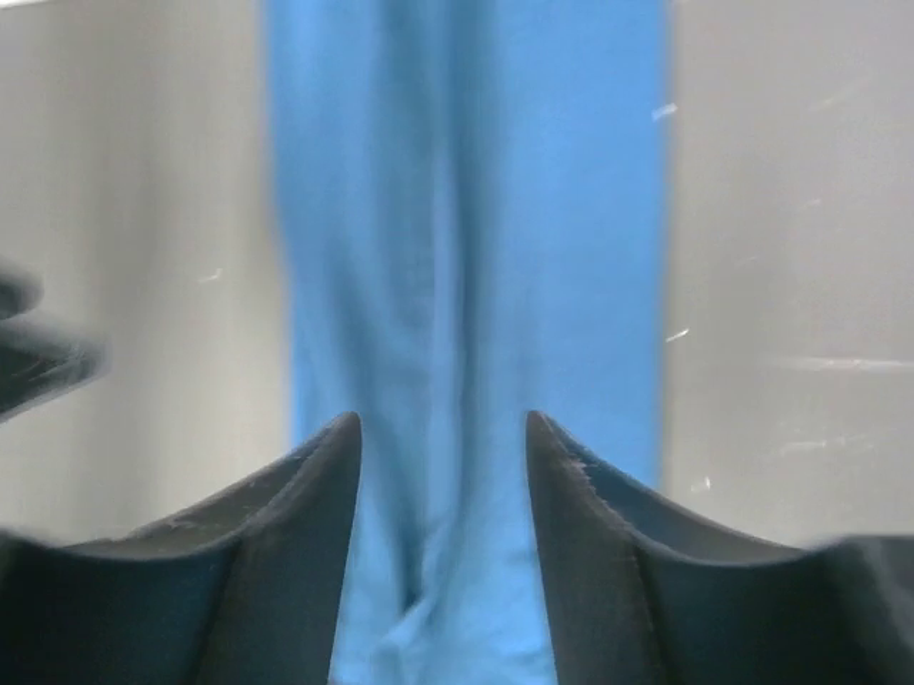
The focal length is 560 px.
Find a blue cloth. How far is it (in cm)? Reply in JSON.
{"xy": [467, 146], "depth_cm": 29.0}
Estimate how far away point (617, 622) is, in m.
0.07
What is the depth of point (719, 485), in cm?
25.9
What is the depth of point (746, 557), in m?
0.06
